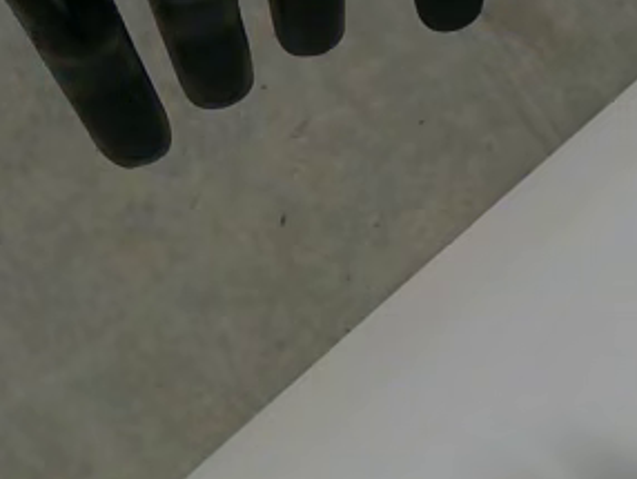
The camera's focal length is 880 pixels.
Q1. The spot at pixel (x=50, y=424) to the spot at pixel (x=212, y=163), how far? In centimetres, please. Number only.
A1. 23.0

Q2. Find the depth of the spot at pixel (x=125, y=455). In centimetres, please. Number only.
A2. 69.5

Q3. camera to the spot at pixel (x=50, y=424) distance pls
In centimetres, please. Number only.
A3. 68.6

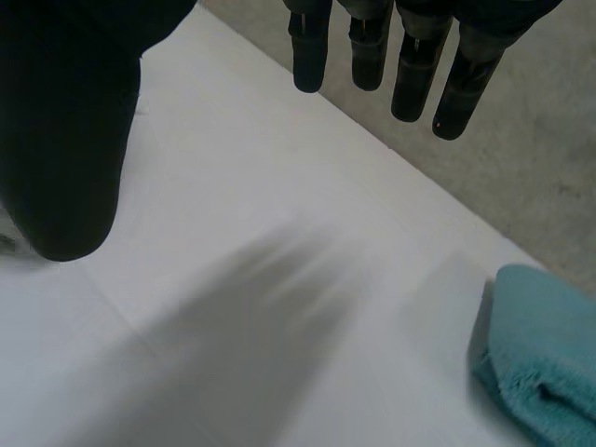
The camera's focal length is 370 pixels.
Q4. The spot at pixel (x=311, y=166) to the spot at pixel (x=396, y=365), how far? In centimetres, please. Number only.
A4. 24.6

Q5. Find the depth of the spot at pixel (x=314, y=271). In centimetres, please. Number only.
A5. 29.7

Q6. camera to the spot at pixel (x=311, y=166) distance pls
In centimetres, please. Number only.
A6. 43.4

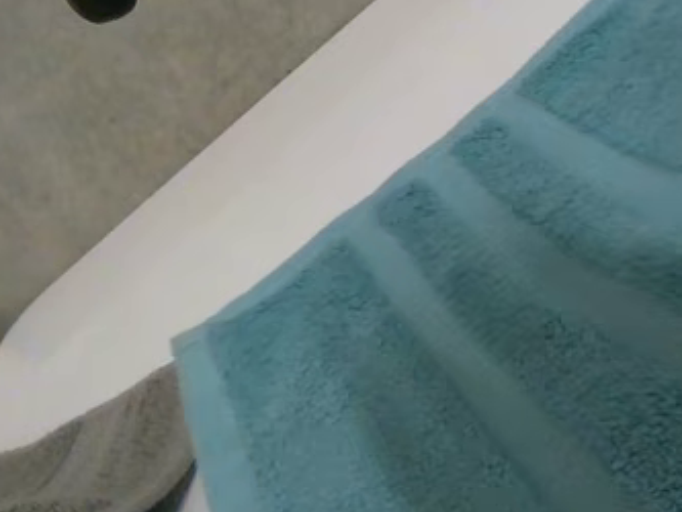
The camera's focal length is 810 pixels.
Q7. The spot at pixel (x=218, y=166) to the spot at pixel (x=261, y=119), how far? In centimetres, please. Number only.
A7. 5.3

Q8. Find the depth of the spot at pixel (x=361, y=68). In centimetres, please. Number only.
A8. 56.0

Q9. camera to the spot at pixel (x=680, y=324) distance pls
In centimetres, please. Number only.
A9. 21.0

